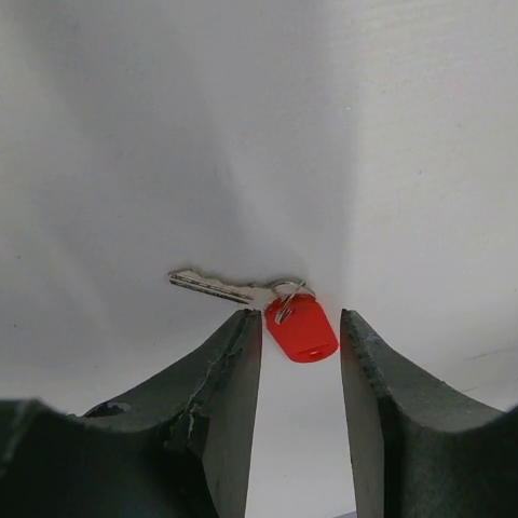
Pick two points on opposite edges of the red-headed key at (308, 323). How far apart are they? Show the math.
True size ≈ 2.2 cm
Edges: (276, 340), (326, 315)
Apparent size = √((326 - 276)² + (340 - 315)²) = 56 px
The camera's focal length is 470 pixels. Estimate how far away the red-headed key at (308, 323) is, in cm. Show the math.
Distance = focal length · true size / apparent size = 470 · 2.2 / 56 = 18.5 cm
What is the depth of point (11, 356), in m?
0.17
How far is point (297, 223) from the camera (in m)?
0.15
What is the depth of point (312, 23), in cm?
10.3
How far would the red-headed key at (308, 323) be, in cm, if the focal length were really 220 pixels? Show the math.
Distance = focal length · true size / apparent size = 220 · 2.2 / 56 = 8.6 cm
